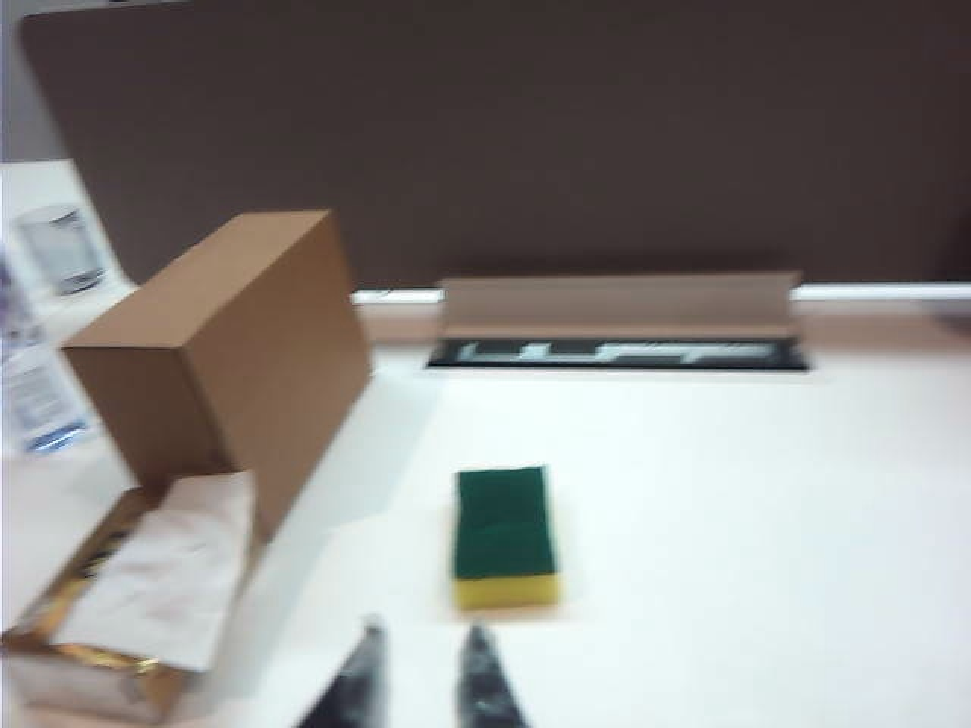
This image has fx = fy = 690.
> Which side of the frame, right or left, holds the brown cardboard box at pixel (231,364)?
Left
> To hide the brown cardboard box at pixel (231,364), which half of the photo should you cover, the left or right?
Left
